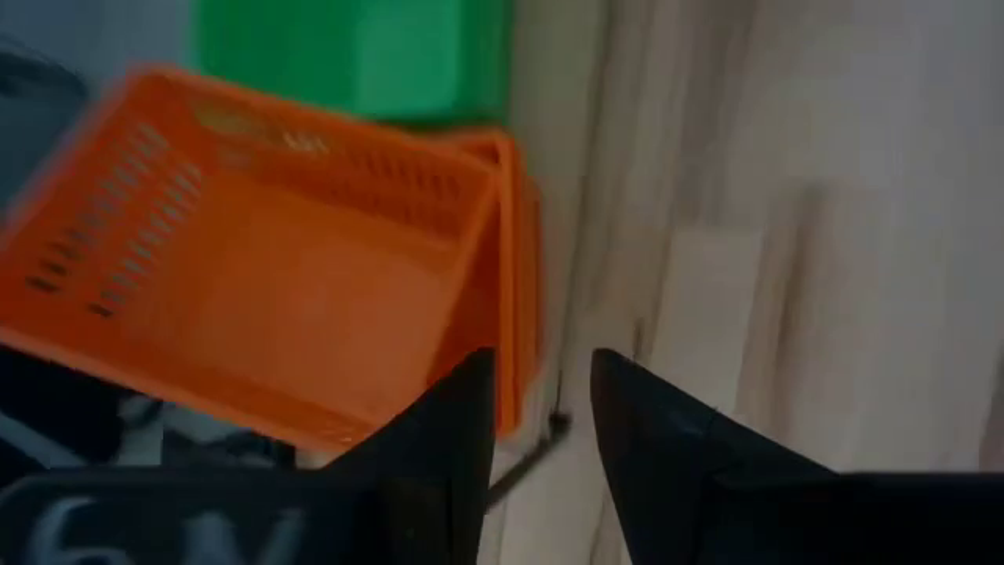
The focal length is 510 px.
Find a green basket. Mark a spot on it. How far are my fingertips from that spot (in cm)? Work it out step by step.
Where the fingertips would meet: at (552, 376), depth: about 11.0 cm
Green basket: at (301, 36), depth: about 27.4 cm
Ahead = object depth - fingertip depth = 27.4 - 11.0 = 16.4 cm
Right of the fingertips: about -12.1 cm
Down from the fingertips: about -15.5 cm
Total distance = sqrt(ahead^2 + right^2 + down^2) = sqrt(16.4^2 + (-12.1)^2 + (-15.5)^2) = 25.6 cm
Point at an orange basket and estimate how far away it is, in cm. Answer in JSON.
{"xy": [253, 264], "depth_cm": 23.6}
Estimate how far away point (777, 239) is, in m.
0.239
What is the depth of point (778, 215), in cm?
23.9
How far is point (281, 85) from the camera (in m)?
0.270
